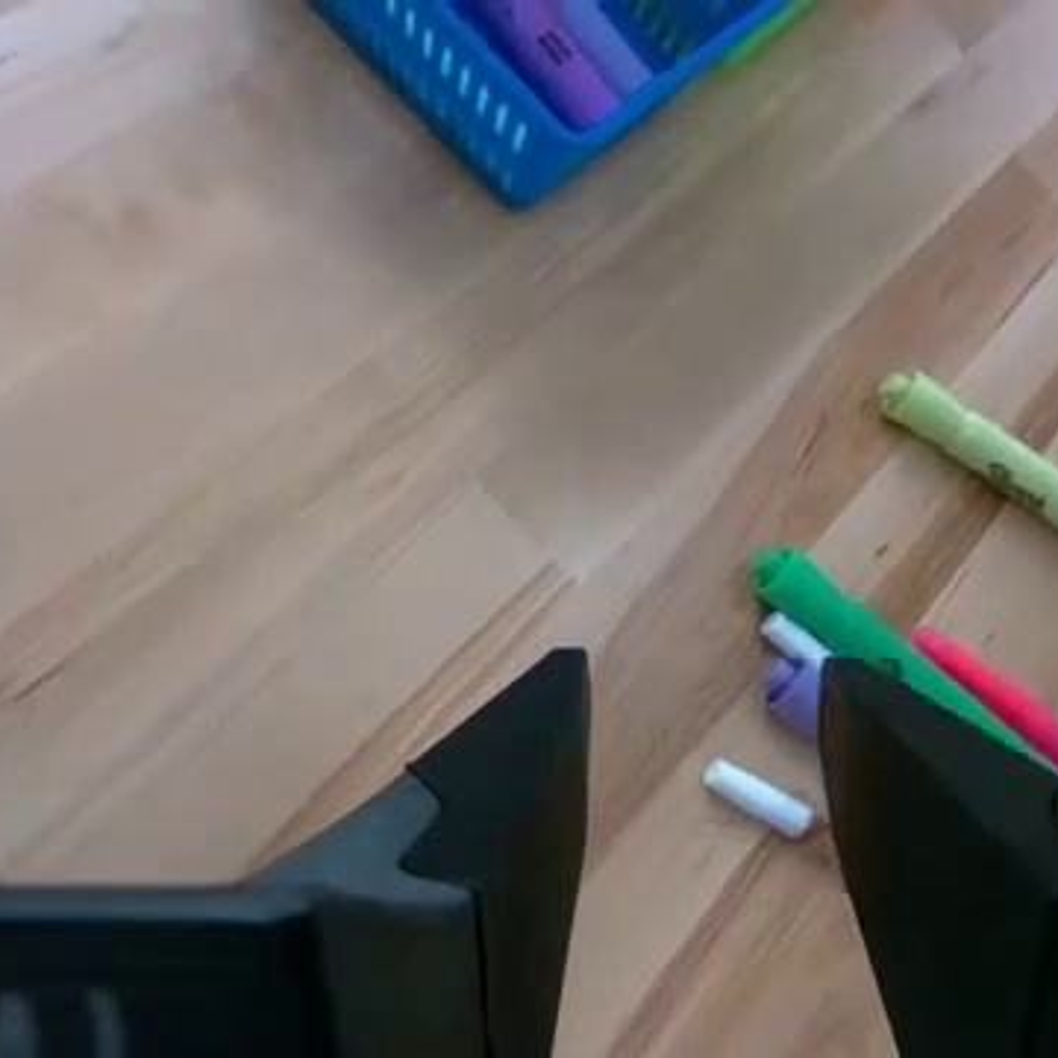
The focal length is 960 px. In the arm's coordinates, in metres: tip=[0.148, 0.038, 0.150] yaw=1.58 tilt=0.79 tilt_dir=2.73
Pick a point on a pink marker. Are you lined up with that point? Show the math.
Pink marker: at (997, 692)
Going straight down, the gripper lands at: (445, 808)
Gap right in the picture ≈ 0.177 m
Gap up in the picture ≈ 0.040 m
Picture right, in the arm's axes = (cos(yaw), sin(yaw)) = (cos(1.58), sin(1.58)) = (-0.009, 1.000)
Picture up, in the arm's axes = (-sin(yaw), cos(yaw)) = (-1.000, -0.009)
Move = gap right * picture right + gap up * picture up = 0.177 * (-0.009, 1.000) + 0.040 * (-1.000, -0.009) = (-0.042, 0.177) m
Target = tip + move = (0.148, 0.038) + (-0.042, 0.177) = (0.106, 0.215) m
Distance to move = sqrt((-0.042)^2 + 0.177^2) = 0.182 m
Lined up (within 0.02 m)? 0.182 >= 0.02, so no
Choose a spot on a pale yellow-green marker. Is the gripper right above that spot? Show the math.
Pale yellow-green marker: at (918, 407)
Going straight down, the gripper lands at: (445, 808)
Gap right in the picture ≈ 0.149 m
Gap up in the picture ≈ 0.136 m
Picture right, in the arm's axes = (cos(yaw), sin(yaw)) = (cos(1.58), sin(1.58)) = (-0.009, 1.000)
Picture up, in the arm's axes = (-sin(yaw), cos(yaw)) = (-1.000, -0.009)
Move = gap right * picture right + gap up * picture up = 0.149 * (-0.009, 1.000) + 0.136 * (-1.000, -0.009) = (-0.137, 0.148) m
Target = tip + move = (0.148, 0.038) + (-0.137, 0.148) = (0.011, 0.186) m
Distance to move = sqrt((-0.137)^2 + 0.148^2) = 0.202 m
Lined up (within 0.02 m)? 0.202 >= 0.02, so no
